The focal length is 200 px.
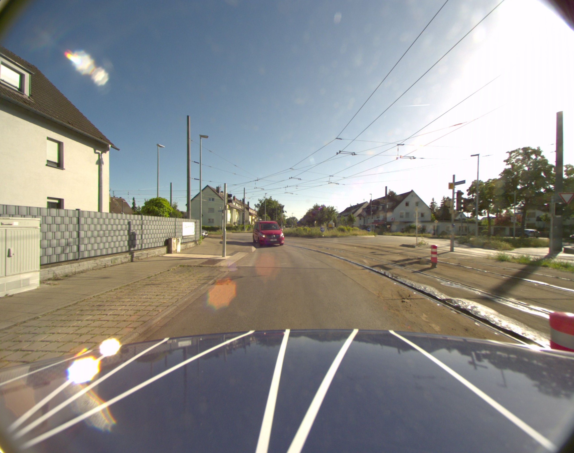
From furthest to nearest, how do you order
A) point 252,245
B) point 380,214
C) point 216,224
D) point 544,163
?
point 380,214, point 216,224, point 544,163, point 252,245

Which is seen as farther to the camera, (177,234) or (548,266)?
(177,234)

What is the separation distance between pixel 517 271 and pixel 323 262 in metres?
6.90

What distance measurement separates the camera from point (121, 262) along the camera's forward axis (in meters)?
7.30

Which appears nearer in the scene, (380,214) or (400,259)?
(400,259)

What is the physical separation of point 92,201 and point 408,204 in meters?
59.4

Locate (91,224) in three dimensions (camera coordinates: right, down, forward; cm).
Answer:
(-611, -14, 627)

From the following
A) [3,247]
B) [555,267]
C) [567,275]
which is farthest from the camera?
[555,267]

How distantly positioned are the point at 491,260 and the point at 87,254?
51.6 ft

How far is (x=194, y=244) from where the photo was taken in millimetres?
13000

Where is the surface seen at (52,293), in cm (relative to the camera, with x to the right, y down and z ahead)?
(-547, 151, 467)

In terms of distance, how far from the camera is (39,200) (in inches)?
378

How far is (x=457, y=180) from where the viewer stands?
37.0ft

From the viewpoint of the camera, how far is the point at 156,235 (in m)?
9.36

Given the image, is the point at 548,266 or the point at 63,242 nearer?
the point at 63,242

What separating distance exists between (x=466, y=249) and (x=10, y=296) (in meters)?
21.2

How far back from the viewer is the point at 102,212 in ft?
42.0

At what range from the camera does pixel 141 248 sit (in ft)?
27.8

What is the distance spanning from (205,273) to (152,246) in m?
3.71

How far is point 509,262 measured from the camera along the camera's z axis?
8690mm

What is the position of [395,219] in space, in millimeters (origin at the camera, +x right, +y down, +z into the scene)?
(26952, -2231, 50419)

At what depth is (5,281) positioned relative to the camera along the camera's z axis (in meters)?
4.00

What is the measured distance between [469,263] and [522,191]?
32.6 meters
